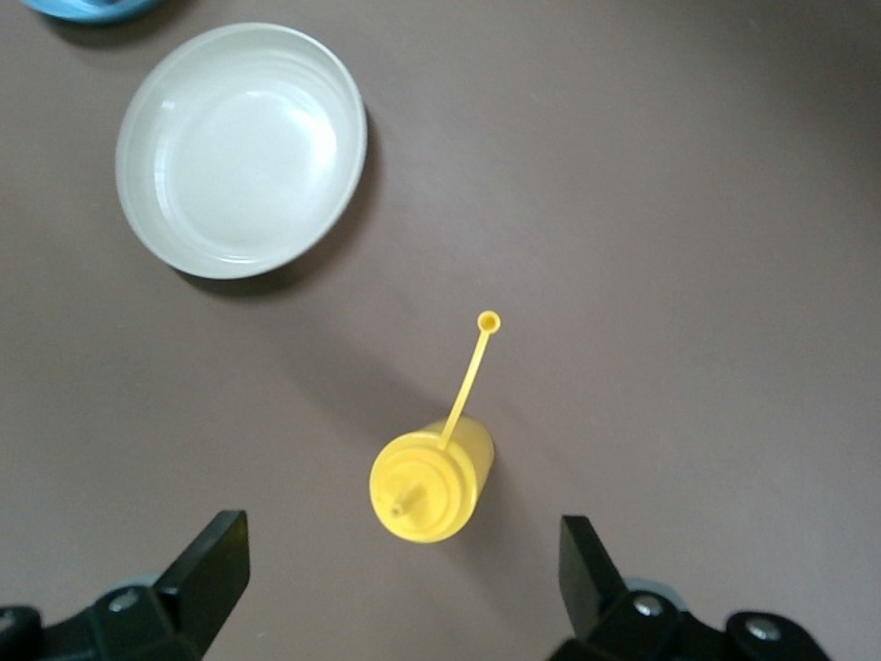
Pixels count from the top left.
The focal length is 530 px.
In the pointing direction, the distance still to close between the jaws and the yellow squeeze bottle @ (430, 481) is five centimetres.
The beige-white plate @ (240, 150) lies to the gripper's left.
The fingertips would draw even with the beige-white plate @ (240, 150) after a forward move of twenty-eight centimetres.
